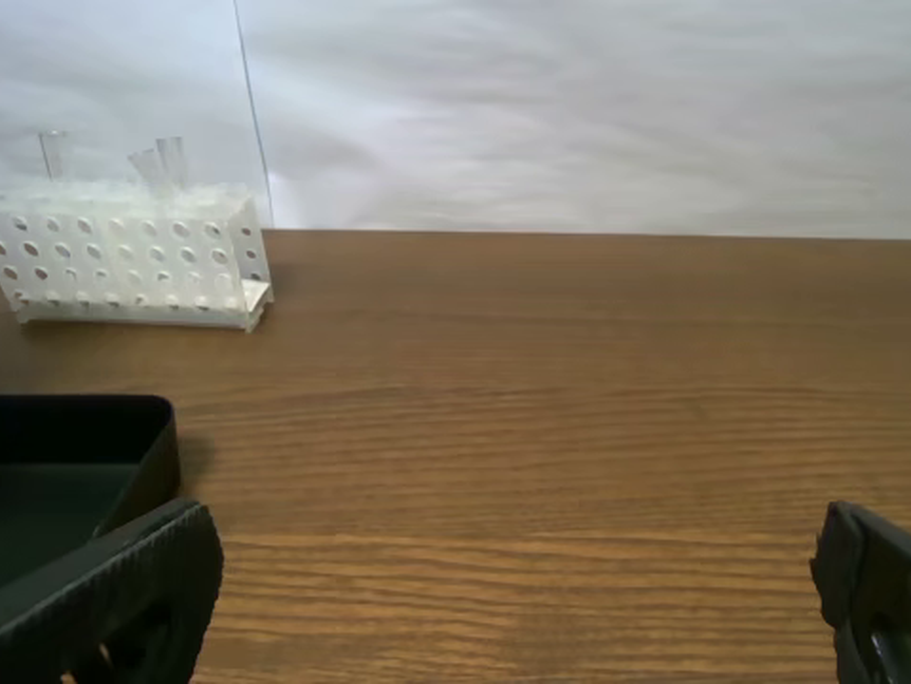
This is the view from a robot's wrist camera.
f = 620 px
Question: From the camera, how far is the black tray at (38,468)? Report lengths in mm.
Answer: 337

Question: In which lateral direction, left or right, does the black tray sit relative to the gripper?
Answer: left

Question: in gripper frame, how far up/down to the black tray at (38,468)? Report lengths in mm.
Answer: 144 down

